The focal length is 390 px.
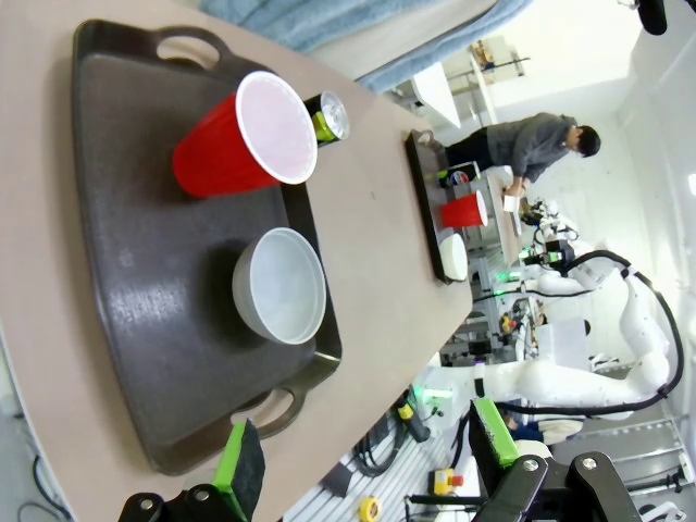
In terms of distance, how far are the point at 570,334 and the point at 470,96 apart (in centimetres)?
268.7

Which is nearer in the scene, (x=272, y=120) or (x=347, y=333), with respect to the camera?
(x=272, y=120)

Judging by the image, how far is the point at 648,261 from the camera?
403.2cm

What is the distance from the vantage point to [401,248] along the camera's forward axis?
2.543 feet

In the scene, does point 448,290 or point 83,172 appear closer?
point 83,172

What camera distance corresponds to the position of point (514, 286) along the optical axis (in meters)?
2.65

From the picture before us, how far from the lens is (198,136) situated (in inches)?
11.62

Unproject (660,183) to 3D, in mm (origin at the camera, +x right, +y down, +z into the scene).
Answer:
(3755, -1005, 3595)

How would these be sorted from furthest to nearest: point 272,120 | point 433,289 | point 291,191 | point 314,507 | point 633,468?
point 633,468
point 433,289
point 314,507
point 291,191
point 272,120

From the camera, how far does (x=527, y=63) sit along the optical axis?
3.72 meters

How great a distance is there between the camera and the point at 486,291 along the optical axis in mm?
2683

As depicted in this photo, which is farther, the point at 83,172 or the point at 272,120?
the point at 272,120

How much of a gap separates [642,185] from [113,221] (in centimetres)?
551.7

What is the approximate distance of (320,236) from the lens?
0.53 metres

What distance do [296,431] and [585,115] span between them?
536.2cm

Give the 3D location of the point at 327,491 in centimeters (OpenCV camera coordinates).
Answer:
(-3.7, 41.9, 65.7)

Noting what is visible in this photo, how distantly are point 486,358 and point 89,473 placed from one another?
2816 millimetres

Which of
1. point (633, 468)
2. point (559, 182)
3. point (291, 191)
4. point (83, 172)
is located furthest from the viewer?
point (559, 182)

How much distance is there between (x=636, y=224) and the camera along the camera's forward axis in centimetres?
409.5

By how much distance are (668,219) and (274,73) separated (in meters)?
5.00

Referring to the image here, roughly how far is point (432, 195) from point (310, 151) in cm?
71.7

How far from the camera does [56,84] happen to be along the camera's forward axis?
228mm

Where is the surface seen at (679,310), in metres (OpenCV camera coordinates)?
(3.994, 0.523, 3.527)
